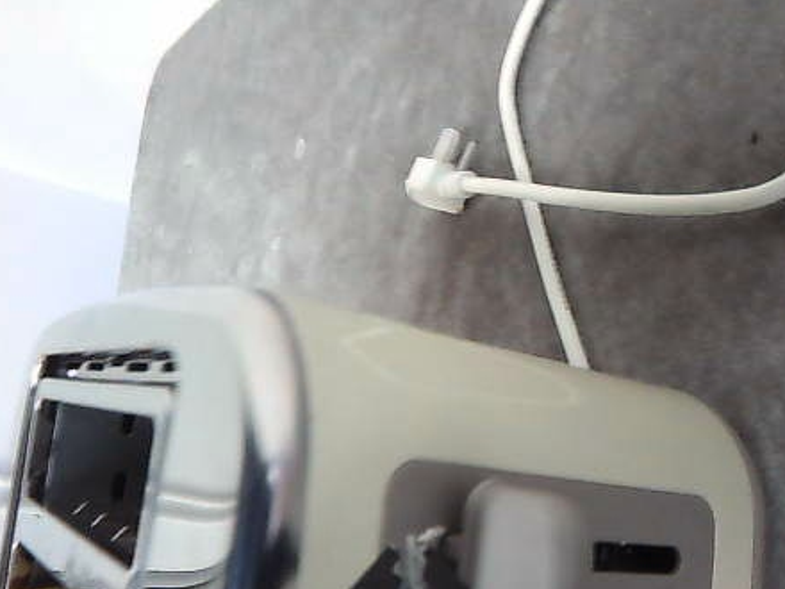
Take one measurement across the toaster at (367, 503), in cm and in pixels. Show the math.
True size ~ 26.4 cm
Endpoints: (11, 496), (758, 512)
Size in the image = sqrt((758 - 11)**2 + (512 - 496)**2) = 747 px
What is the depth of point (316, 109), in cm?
57.6
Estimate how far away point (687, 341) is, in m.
0.291
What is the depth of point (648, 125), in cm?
32.1
